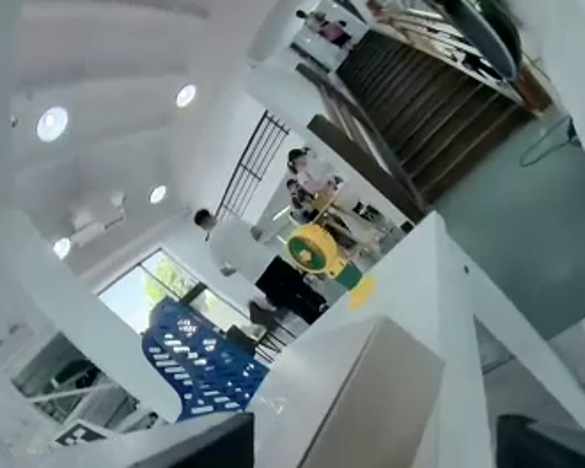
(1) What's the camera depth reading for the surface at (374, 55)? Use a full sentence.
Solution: The surface at (374, 55) lies at roughly 441 cm from the camera.
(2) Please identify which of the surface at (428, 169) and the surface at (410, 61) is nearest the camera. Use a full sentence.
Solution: Of the surface at (428, 169) and the surface at (410, 61), the shallower in depth is the surface at (428, 169).
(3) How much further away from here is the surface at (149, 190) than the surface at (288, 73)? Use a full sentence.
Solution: The surface at (149, 190) sits deeper in the scene than the surface at (288, 73), by 453 cm.
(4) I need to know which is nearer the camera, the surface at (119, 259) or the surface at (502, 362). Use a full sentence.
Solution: From the camera's viewpoint, the closer of the surface at (119, 259) and the surface at (502, 362) is the surface at (502, 362).
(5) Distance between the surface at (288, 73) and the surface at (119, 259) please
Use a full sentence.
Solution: The 3D distance between the surface at (288, 73) and the surface at (119, 259) comes to 703 cm.
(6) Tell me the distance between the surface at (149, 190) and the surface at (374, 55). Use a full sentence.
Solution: The distance from the surface at (149, 190) to the surface at (374, 55) is 707 cm.
